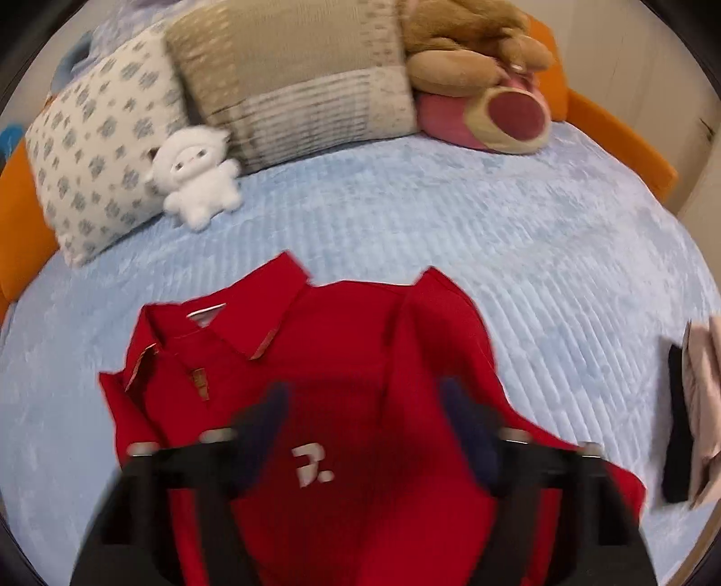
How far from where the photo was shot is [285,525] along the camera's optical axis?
0.15 m

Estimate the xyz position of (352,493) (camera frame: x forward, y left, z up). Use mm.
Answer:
(167, 7, -131)

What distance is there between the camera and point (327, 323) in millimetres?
233

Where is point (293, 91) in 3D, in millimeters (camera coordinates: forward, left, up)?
(302, 99, 314)

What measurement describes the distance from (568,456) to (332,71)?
0.47 m

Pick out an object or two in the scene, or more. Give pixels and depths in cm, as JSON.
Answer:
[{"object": "red polo shirt", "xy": [342, 359], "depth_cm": 21.6}]

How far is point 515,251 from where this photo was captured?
29.5 cm

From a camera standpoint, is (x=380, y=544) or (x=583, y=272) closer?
(x=380, y=544)

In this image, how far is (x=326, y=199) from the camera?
35.9 cm

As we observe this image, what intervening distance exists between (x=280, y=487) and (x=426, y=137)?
0.57 metres

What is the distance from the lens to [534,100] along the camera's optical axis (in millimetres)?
355

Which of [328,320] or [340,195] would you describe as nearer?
[328,320]

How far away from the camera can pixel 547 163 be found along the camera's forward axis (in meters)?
0.42

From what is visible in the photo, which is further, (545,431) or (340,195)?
(340,195)

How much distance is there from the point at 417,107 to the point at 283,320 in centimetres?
47.6

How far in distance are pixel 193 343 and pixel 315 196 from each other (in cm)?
25.4

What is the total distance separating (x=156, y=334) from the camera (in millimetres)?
216

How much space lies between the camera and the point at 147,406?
0.20m
